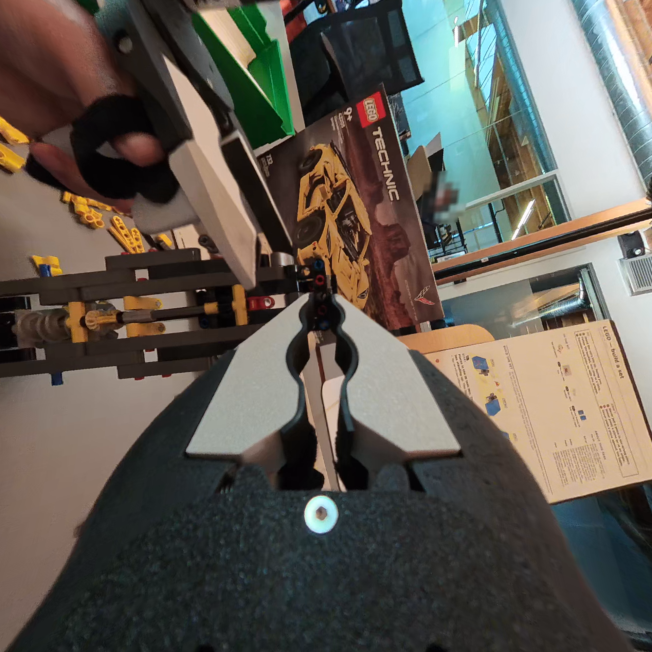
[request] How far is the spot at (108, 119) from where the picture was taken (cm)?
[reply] 11.7 cm
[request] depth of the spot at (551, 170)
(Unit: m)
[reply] 3.311 m
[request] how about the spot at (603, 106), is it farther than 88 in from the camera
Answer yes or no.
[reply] yes
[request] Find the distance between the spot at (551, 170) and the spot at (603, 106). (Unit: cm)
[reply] 65.8 cm
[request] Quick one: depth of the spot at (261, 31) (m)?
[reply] 0.498 m
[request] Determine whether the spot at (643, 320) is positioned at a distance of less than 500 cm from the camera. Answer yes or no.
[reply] yes
